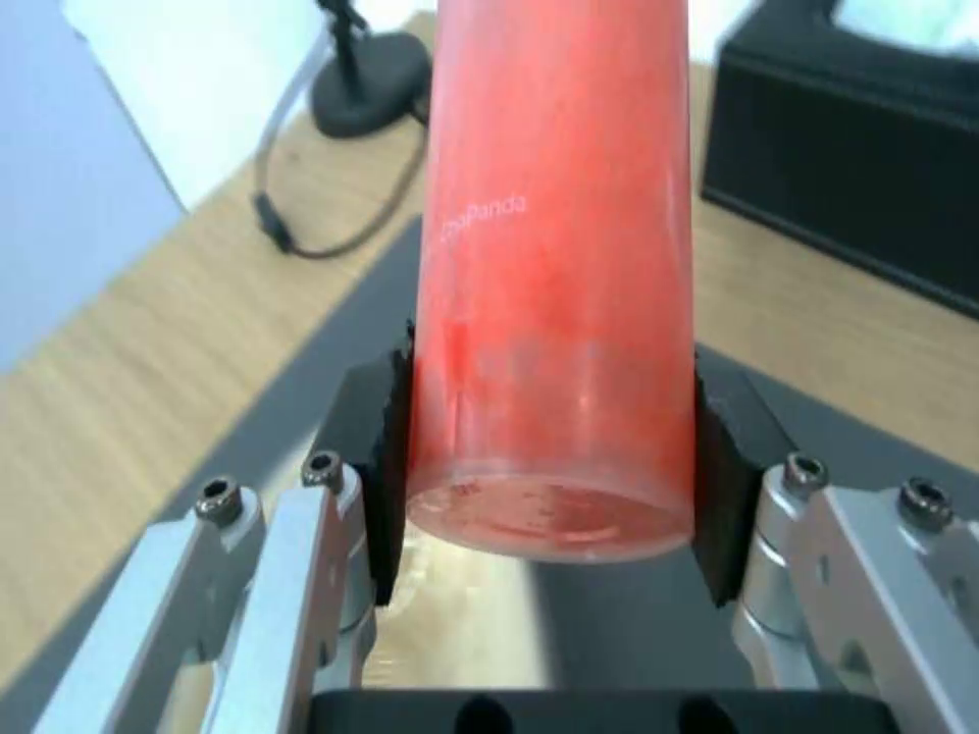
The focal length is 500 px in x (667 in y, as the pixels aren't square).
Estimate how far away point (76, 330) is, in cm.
45.1
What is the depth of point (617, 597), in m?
0.25
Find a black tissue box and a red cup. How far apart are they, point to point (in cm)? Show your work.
Black tissue box: pixel (844, 144), depth ≈ 28.8 cm
Red cup: pixel (552, 419), depth ≈ 8.9 cm
Offset in the image plane ≈ 22.3 cm
Depth offset = 28.8 - 8.9 = 19.9 cm
Distance = sqrt(offset in the image plane^2 + depth offset^2) = sqrt(22.3^2 + 19.9^2) = 29.9 cm
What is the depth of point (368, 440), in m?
0.09
